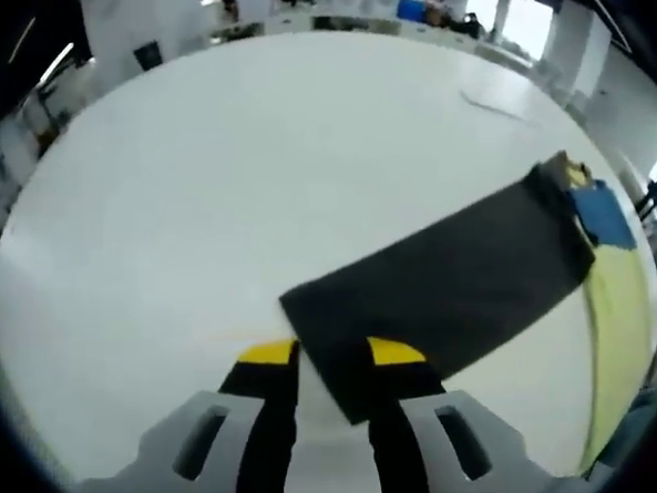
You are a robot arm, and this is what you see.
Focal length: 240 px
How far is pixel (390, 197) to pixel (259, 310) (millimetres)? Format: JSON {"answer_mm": 122}
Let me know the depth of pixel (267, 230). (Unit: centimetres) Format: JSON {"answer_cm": 15.7}
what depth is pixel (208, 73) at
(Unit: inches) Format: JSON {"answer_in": 14.1}
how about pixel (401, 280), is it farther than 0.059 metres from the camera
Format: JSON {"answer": true}
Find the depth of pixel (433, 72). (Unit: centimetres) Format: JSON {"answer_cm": 35.1}
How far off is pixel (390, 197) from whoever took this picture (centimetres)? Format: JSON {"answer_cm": 17.2}
